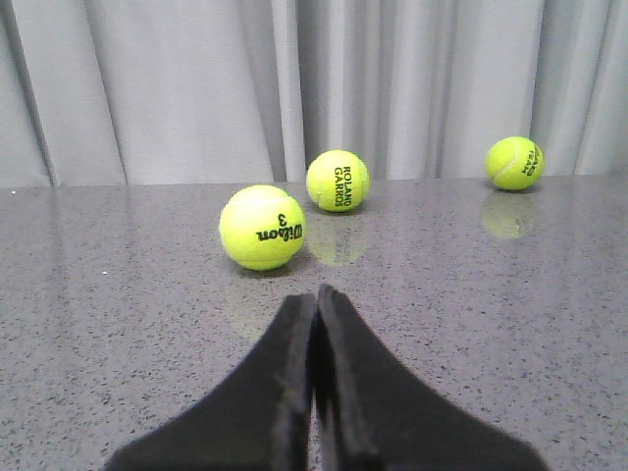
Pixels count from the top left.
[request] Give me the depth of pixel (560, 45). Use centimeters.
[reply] 63.4 cm
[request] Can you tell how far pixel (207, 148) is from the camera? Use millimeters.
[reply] 648 mm
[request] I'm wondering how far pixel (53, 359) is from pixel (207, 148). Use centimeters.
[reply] 40.3 cm
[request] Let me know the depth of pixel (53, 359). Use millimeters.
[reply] 285 mm
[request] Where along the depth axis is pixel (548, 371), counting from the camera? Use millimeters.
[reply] 267 mm
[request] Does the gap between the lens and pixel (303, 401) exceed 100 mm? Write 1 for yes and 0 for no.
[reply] 0
